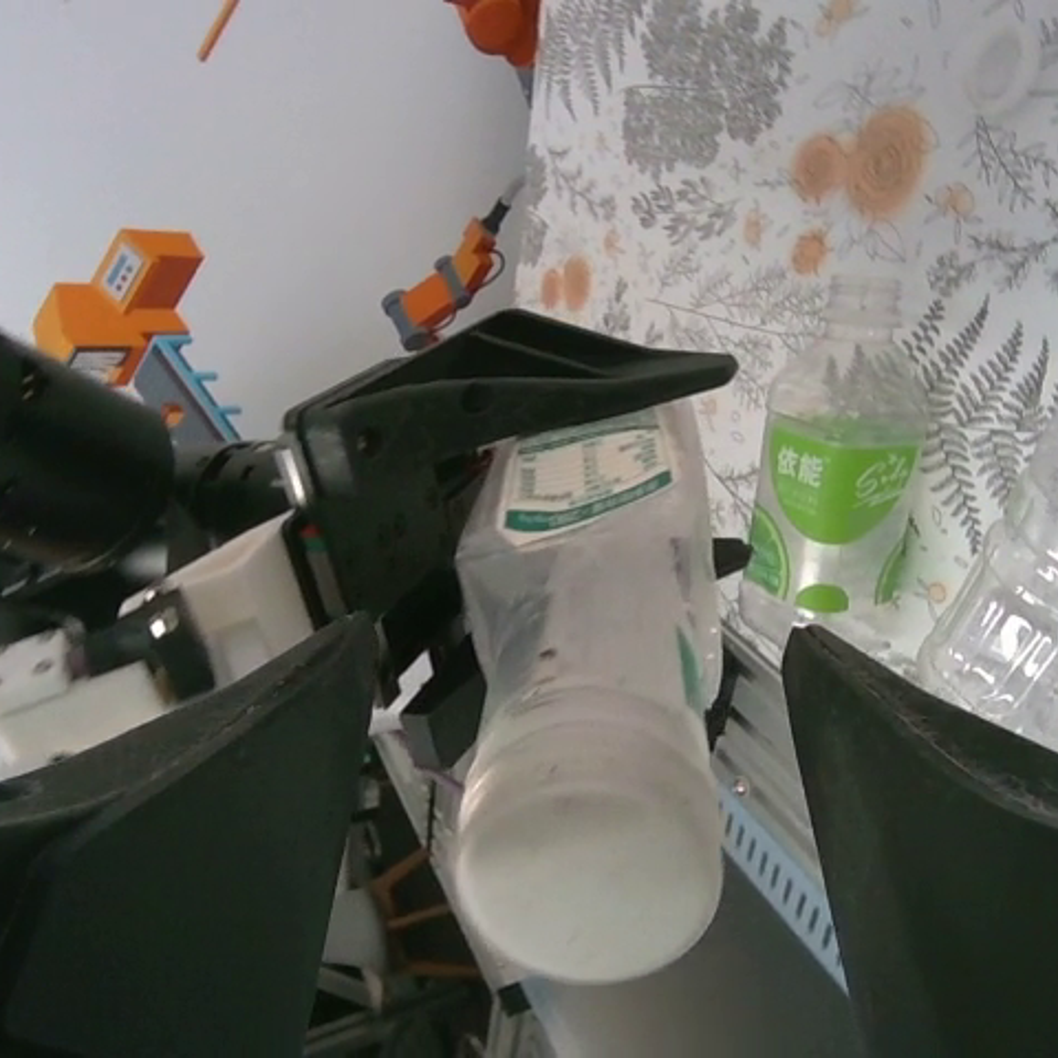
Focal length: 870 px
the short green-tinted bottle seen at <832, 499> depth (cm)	35
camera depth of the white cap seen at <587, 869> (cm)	12
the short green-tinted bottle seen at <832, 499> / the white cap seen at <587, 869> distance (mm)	255
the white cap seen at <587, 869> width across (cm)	4
